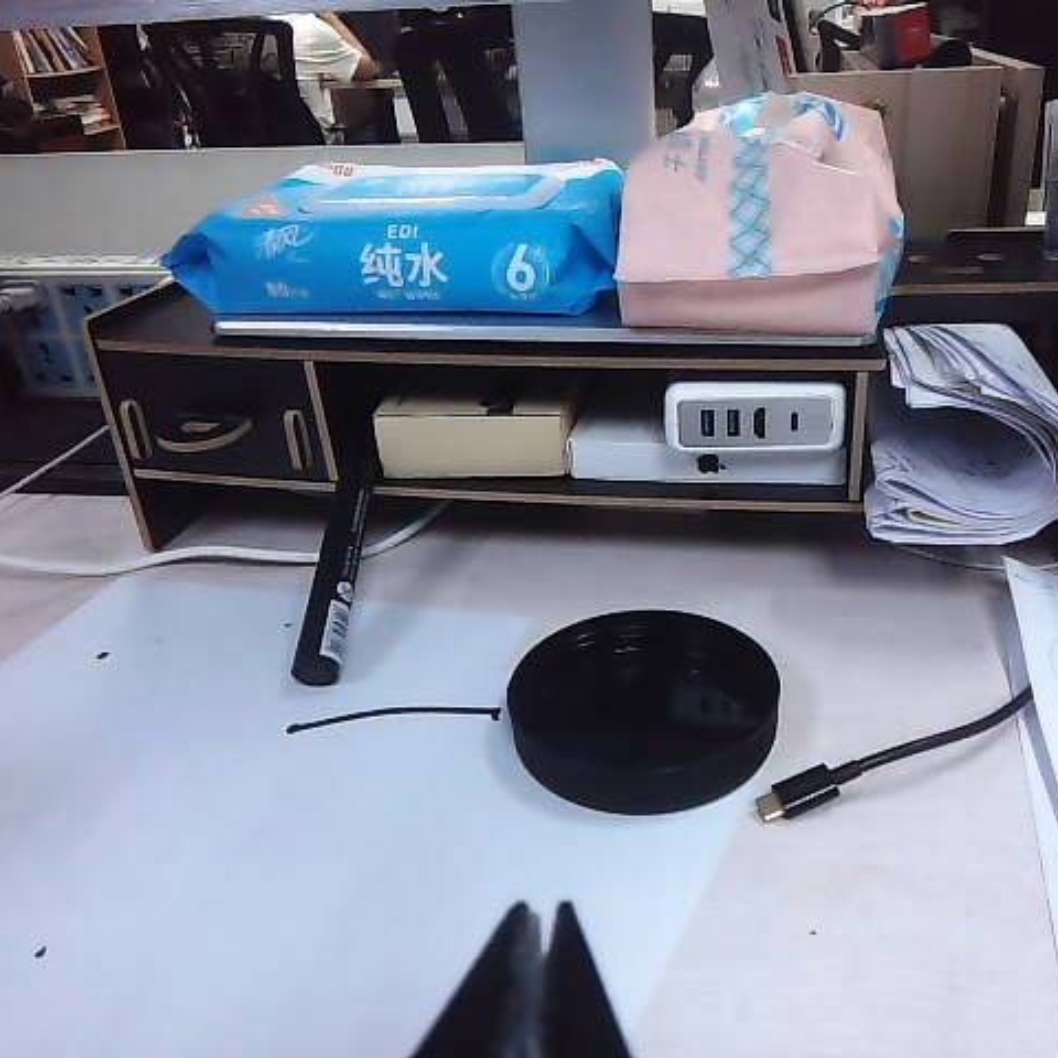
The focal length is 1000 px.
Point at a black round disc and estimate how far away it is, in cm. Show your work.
Location: (642, 710)
Edge pixels: (510, 711), (776, 711)
Span in pixels = 776 − 510 = 266 px
Physical span ≈ 9.5 cm
Depth = focal length × physical span / span in pixels = 1000 × 9.5 / 266 = 35.7 cm
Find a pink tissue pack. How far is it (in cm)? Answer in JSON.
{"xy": [759, 214], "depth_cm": 40.3}
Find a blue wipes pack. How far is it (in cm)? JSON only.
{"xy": [333, 236], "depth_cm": 43.4}
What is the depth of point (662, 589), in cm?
46.1
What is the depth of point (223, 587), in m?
0.477
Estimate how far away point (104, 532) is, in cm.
53.5
